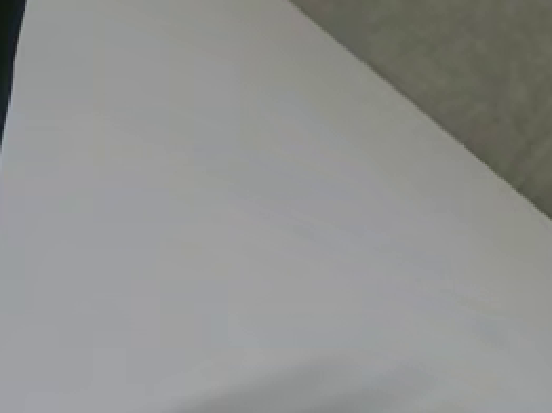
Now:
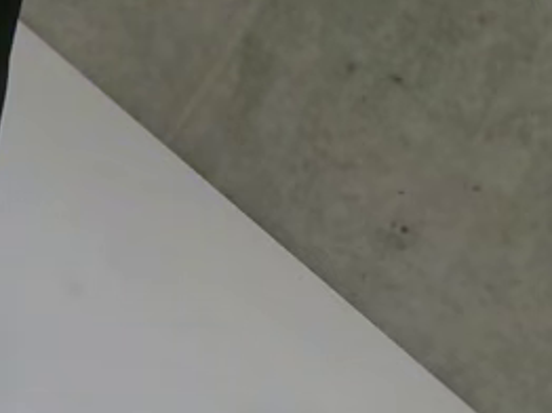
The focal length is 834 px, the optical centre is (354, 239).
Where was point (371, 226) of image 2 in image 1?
out of view
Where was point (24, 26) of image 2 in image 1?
[373, 72]
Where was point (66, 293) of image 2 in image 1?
[485, 343]
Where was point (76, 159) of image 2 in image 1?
[452, 205]
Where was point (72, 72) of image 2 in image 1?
[424, 118]
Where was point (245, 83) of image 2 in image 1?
out of view
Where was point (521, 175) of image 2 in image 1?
out of view
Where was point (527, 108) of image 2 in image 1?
out of view
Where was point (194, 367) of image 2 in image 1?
out of view
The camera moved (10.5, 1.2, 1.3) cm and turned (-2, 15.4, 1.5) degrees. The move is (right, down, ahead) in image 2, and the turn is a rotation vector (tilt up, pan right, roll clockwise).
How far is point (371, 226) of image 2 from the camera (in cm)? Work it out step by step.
Same point in image 1: out of view, so can't triangulate
Depth by eye ≈ 67.4 cm
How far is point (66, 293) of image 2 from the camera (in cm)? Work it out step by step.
Same point in image 1: (485, 343)
Lens distortion: small
Corrected for the turn = (485, 343) rotated by (2, -15.4, -1.5) degrees = (262, 312)
Shift in x = 262 - 66 = 196 px
Pixels from centre = 262 - 354 = -92 px
Depth = (focal length * move right - pixels from centre * move ahead) / shift = (834 * 10.5 - (-92) * 1.3) / 196 = (8757 - (-119.6)) / 196 = 8876.6 / 196 = 45.3 cm
